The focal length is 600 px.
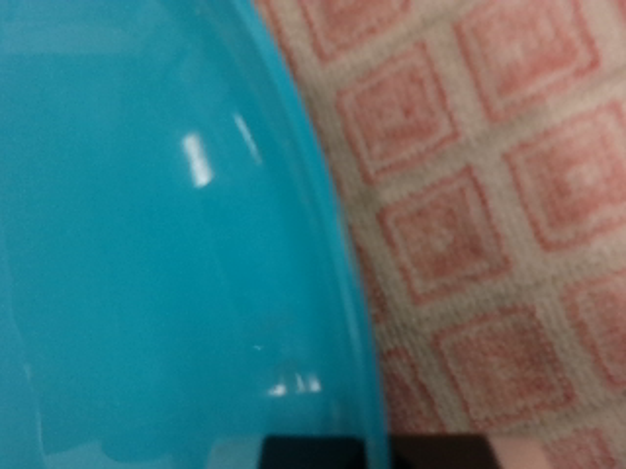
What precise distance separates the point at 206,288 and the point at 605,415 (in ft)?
0.232

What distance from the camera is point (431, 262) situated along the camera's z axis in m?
0.101

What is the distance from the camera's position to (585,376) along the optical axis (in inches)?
3.69

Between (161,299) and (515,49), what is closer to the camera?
(515,49)

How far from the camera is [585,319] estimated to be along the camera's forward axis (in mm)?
92

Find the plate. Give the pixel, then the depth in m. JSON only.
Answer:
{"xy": [157, 235], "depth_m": 0.113}

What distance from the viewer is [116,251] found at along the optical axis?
0.116 metres

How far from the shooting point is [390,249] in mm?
103

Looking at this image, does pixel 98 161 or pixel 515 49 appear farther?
pixel 98 161

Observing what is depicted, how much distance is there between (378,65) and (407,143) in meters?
0.014

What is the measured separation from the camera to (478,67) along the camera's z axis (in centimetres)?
9.4

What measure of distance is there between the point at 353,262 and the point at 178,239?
33 mm

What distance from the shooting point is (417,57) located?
0.098 meters

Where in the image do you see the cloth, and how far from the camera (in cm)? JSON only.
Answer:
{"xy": [490, 215], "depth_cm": 9.6}

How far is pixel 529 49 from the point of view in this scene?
91 mm

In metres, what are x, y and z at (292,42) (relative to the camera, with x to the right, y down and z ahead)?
(-0.005, -0.034, 0.106)

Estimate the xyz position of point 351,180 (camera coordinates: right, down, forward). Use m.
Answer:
(0.005, -0.009, 0.105)
